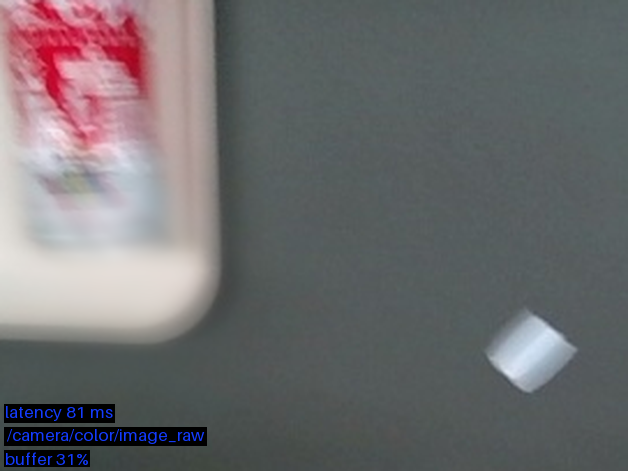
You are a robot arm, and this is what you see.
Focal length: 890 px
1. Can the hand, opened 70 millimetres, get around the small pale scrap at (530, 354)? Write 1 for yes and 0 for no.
1
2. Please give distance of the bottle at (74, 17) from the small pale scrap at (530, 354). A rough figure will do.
224 millimetres
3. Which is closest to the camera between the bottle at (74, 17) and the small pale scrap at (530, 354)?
The bottle
